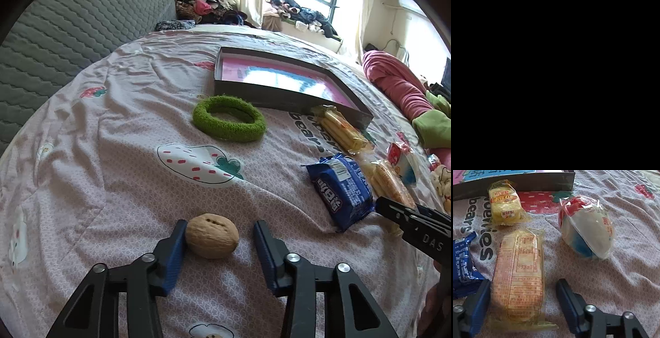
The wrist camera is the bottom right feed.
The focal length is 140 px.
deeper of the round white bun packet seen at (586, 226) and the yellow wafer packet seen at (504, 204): The yellow wafer packet.
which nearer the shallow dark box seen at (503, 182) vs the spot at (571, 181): The shallow dark box seen at (503, 182).
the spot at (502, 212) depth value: 14.4 centimeters.
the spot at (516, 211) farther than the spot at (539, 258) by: 3.7 centimeters.
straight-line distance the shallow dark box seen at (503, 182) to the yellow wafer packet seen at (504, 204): 5.6 centimeters.
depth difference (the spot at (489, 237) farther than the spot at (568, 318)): 5.9 centimeters.
